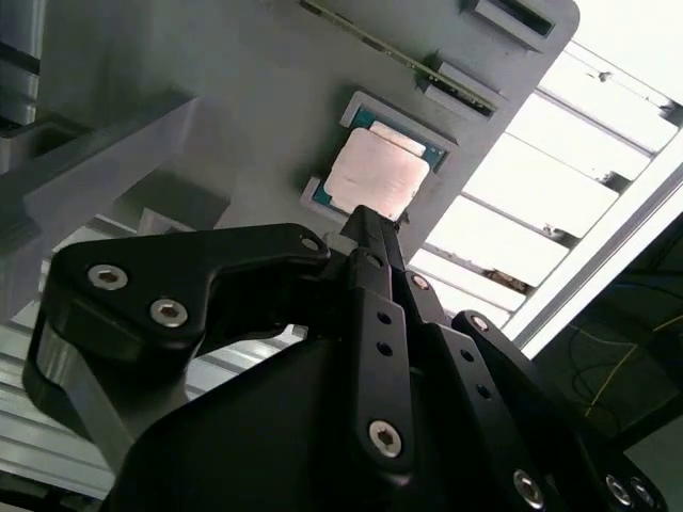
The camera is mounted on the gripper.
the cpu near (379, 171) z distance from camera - 20.8 centimetres
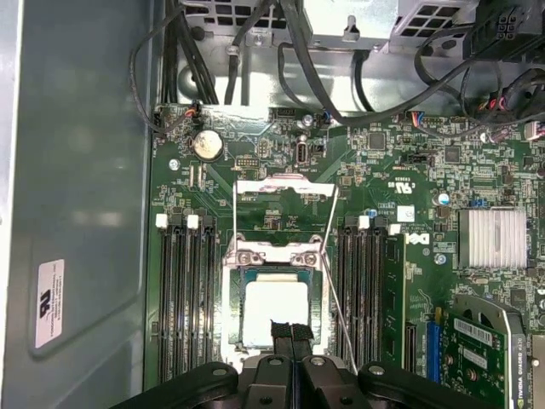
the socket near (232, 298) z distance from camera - 23.8 centimetres
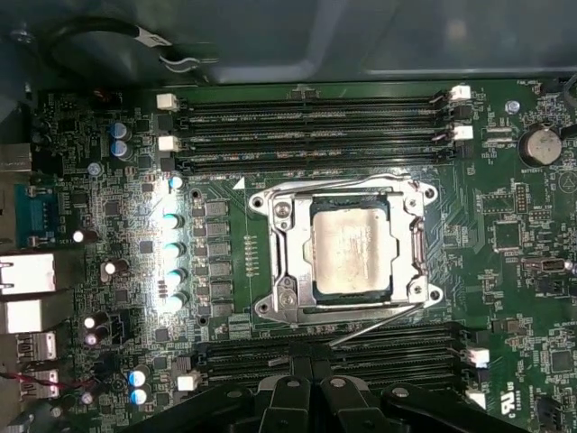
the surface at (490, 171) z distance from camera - 20.2 centimetres
